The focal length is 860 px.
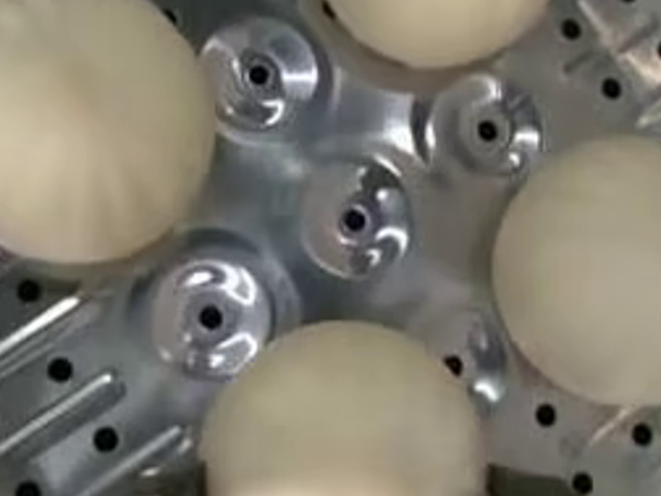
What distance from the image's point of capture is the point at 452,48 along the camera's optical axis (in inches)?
9.72

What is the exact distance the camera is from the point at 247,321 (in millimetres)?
244

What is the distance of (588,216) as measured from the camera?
0.749 ft

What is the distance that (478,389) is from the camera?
253mm

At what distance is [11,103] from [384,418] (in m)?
0.12

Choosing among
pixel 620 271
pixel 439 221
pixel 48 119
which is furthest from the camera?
pixel 439 221

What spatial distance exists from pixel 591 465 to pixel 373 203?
10.0 cm

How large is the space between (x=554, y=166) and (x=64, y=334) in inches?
5.71

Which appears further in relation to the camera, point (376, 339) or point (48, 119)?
point (376, 339)

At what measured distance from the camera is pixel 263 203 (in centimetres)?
25.1

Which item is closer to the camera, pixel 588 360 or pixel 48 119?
pixel 48 119

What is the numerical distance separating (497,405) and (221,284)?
88mm

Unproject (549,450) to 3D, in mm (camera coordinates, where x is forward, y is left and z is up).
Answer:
(252, -64, -60)

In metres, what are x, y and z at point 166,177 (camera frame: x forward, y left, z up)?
(0.214, 0.041, 0.017)

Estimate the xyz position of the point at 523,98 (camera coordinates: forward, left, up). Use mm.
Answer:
(267, -59, 46)

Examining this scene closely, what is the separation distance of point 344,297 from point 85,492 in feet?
0.29

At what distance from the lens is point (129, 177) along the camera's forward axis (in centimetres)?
20.9

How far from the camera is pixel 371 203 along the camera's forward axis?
0.841 feet

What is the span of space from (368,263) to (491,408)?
0.183ft

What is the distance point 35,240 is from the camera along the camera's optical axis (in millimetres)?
210

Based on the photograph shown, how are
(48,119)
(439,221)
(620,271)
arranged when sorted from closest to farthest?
(48,119) → (620,271) → (439,221)

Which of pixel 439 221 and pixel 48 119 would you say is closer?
pixel 48 119

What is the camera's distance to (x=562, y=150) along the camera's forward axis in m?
0.27
